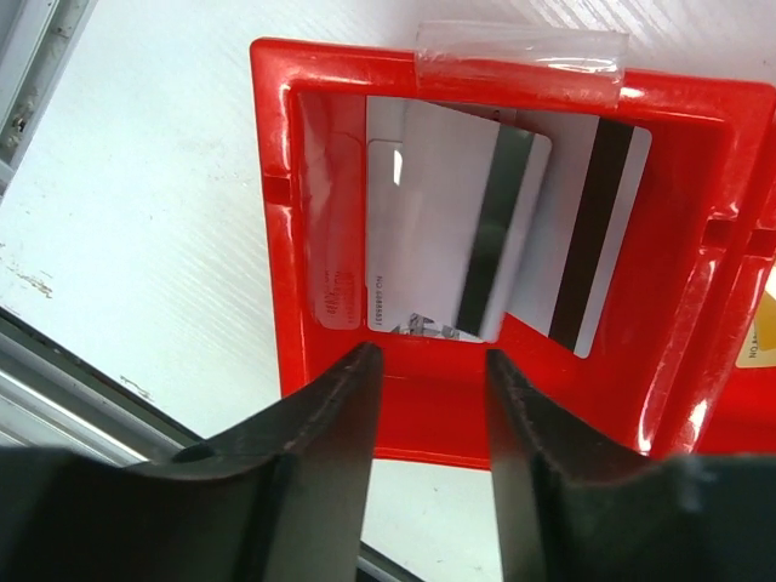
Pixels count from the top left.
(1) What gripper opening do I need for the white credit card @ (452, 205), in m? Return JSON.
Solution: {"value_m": 0.063}
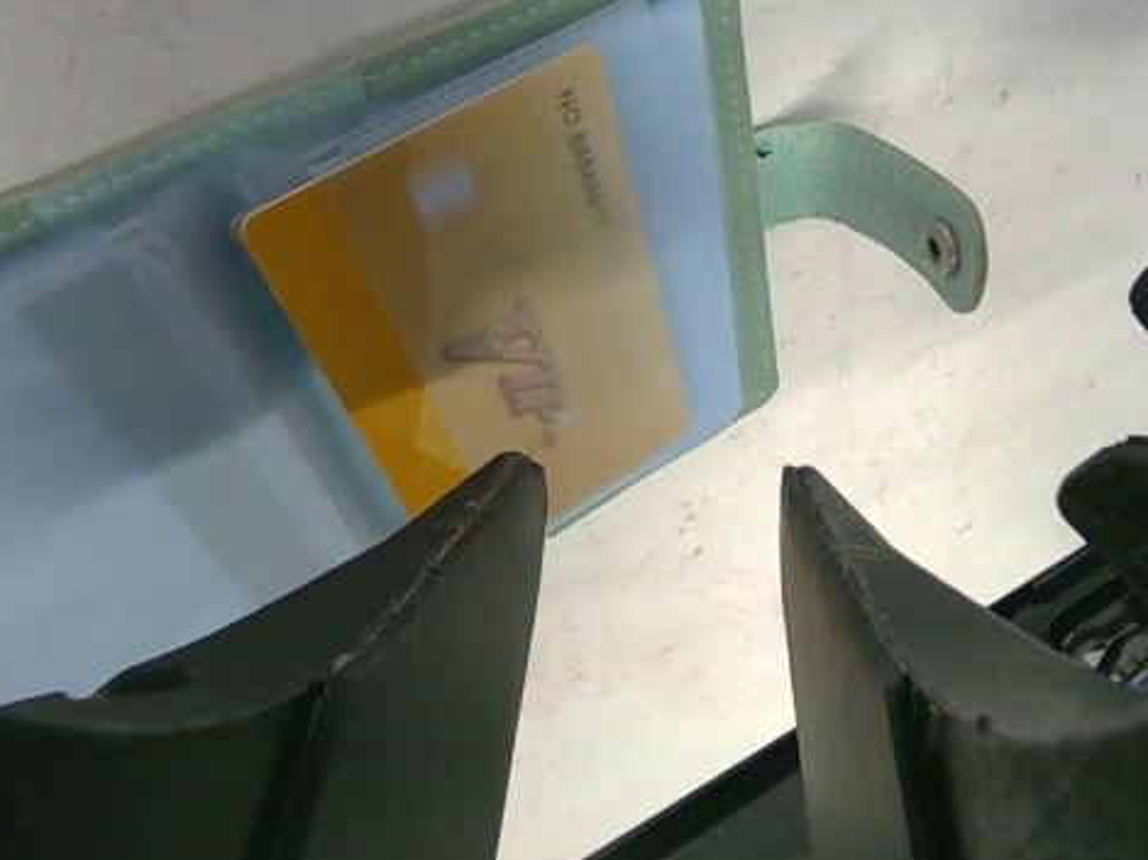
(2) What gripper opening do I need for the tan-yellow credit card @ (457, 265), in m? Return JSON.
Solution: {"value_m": 0.055}
